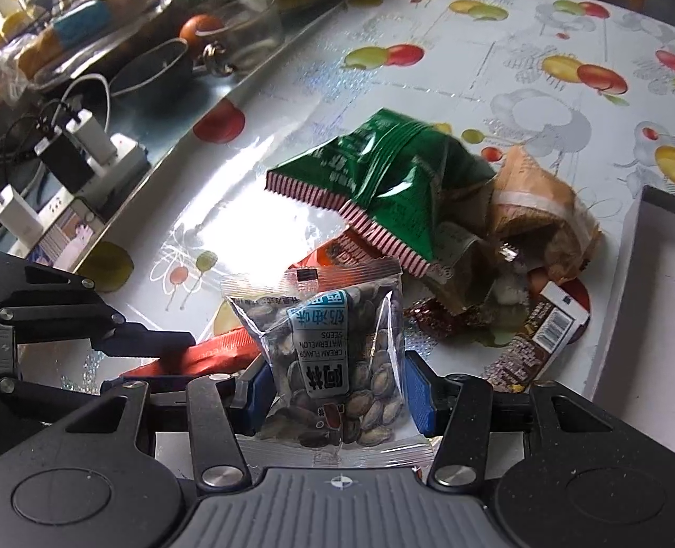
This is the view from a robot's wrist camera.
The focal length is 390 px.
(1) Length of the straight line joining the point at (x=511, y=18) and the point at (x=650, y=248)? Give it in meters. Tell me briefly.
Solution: Approximately 0.375 meters.
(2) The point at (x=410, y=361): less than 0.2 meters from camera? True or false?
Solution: True.
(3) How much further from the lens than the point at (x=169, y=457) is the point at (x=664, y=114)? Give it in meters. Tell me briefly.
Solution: Close to 0.065 meters.
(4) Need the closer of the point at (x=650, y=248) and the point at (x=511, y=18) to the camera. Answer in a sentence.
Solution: The point at (x=650, y=248) sits closer.
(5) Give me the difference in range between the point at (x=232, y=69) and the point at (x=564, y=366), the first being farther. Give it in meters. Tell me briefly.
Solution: Around 0.214 meters deeper.
